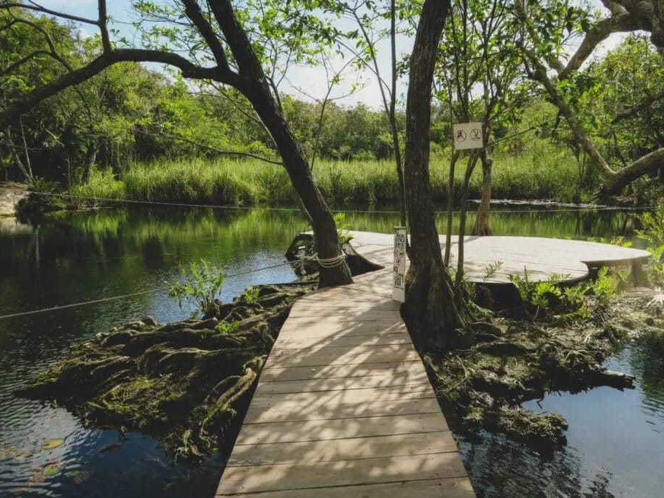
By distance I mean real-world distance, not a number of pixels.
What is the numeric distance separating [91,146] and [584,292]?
26885 mm

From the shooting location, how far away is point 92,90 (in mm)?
24191

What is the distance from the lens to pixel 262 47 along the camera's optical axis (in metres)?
7.73

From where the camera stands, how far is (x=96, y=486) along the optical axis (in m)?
3.41

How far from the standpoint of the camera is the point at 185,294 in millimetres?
7544

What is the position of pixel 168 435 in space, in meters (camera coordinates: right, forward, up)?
(-1.36, 3.90, -1.56)

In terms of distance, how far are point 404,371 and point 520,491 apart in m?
1.10

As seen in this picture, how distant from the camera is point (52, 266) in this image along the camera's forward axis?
1061cm

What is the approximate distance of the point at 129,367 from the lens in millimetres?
4901

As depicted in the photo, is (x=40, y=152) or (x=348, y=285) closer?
(x=348, y=285)

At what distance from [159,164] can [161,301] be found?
68.6 feet

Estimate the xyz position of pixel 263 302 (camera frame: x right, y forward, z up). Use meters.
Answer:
(-0.94, 6.35, -0.74)

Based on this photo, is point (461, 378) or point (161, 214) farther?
point (161, 214)

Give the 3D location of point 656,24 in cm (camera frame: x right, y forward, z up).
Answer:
(179, 248, 124)

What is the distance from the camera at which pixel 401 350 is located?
3892 millimetres

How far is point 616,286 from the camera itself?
7.32m

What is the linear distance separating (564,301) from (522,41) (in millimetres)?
3266

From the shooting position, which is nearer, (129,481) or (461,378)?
(129,481)

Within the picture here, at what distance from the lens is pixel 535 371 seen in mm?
4499

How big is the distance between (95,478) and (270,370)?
150cm

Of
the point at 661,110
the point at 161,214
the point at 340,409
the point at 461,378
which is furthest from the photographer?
the point at 161,214

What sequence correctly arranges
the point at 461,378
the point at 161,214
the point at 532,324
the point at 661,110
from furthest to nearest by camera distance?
the point at 161,214 → the point at 661,110 → the point at 532,324 → the point at 461,378

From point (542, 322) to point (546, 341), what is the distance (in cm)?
85
